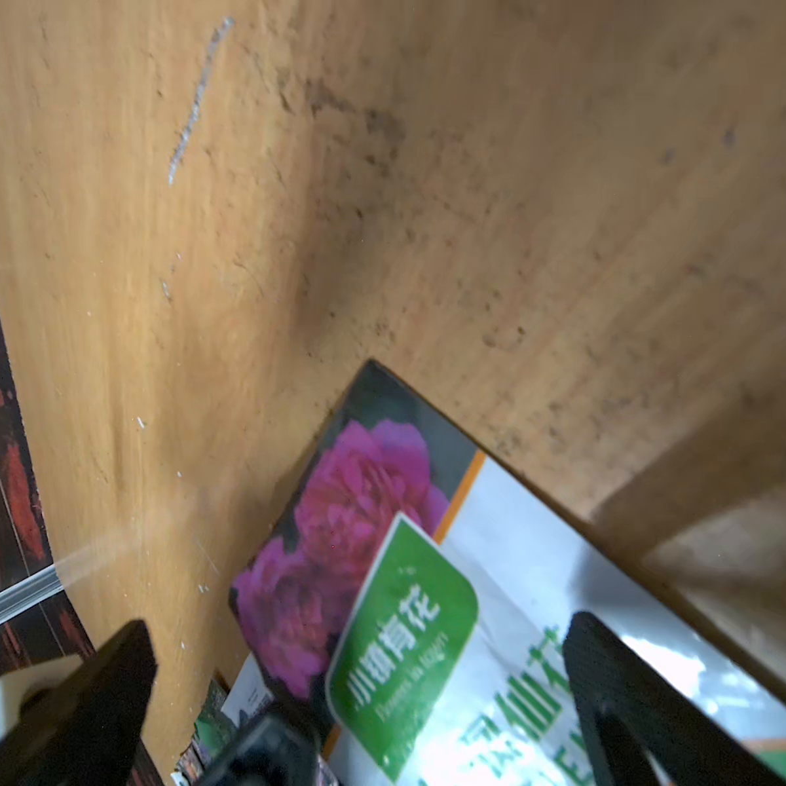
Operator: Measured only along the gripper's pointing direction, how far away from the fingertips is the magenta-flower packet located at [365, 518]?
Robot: Roughly 4.6 cm ahead of the tips.
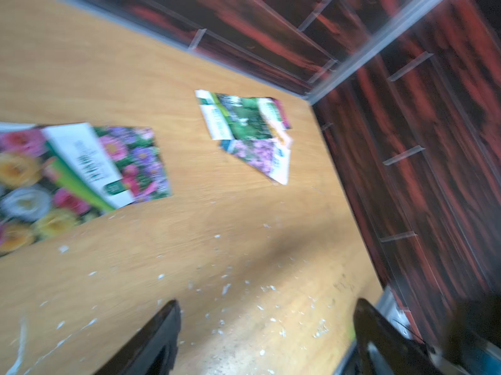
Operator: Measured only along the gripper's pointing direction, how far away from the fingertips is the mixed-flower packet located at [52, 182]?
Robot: Roughly 16.0 cm ahead of the tips.
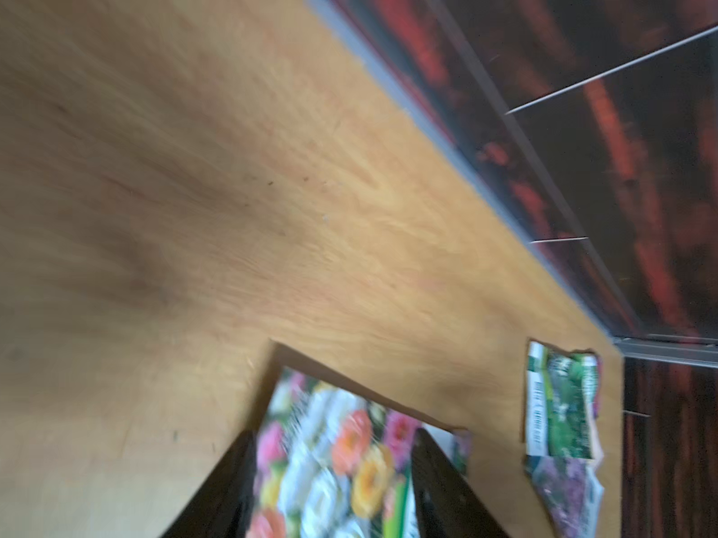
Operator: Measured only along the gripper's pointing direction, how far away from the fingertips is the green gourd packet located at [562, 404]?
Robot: Roughly 21.8 cm ahead of the tips.
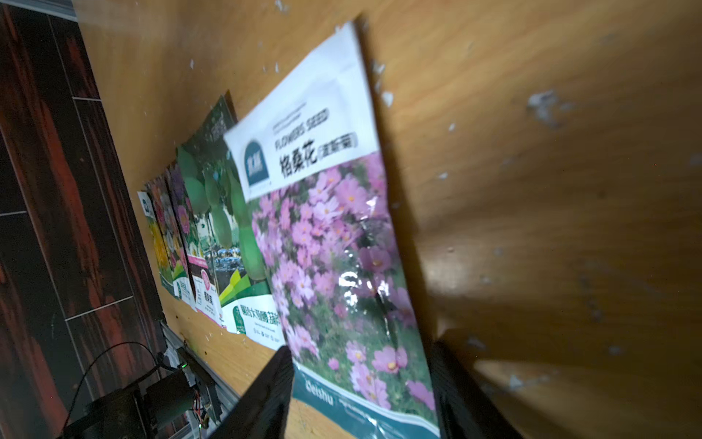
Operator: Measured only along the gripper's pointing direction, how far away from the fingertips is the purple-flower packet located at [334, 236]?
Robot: Roughly 3.0 cm ahead of the tips.
